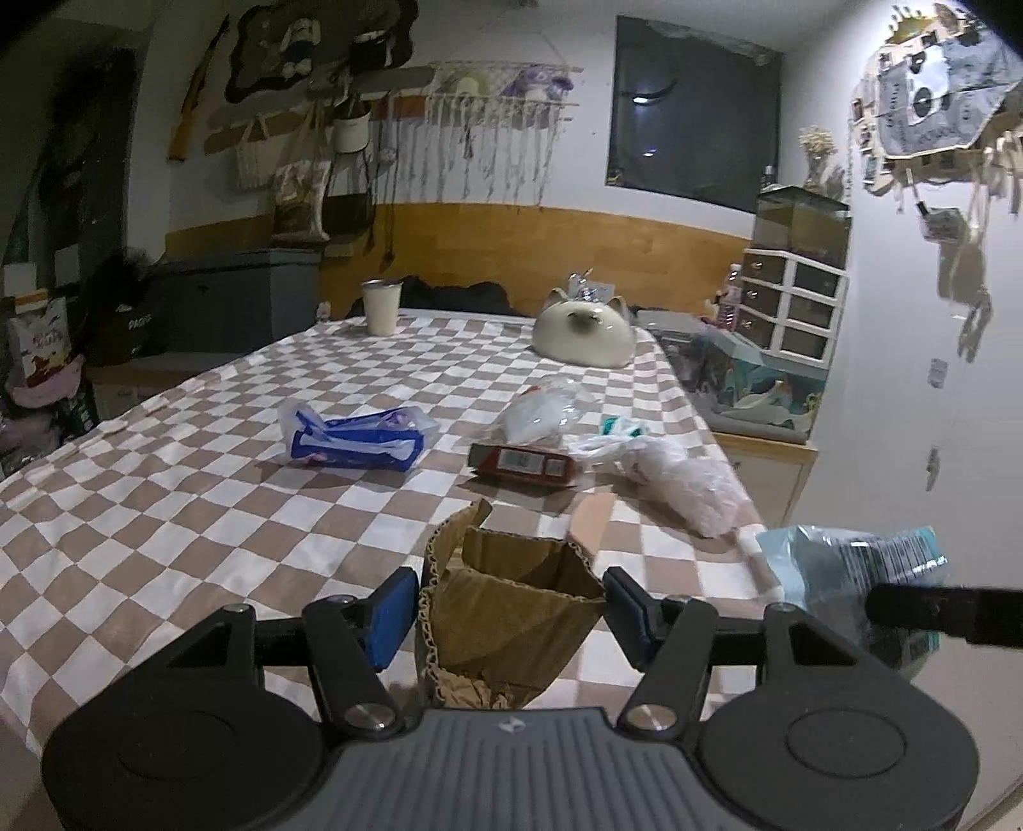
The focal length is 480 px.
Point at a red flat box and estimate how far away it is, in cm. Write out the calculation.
Location: (522, 463)
Opposite edges: (467, 456), (577, 473)
Size in the image = sqrt((577 - 467)^2 + (473 - 456)^2) = 111 px
Actual size ≈ 9.2 cm
Depth = focal length * actual size / size in the image = 480 * 9.2 / 111 = 39.8 cm
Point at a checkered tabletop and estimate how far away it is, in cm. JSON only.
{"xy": [160, 499], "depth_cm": 32.5}
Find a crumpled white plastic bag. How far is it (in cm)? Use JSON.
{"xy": [677, 477], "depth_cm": 35.6}
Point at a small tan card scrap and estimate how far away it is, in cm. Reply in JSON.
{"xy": [591, 518], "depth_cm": 34.4}
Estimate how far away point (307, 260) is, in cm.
165.8
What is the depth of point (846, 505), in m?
1.008
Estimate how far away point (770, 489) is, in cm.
130.4
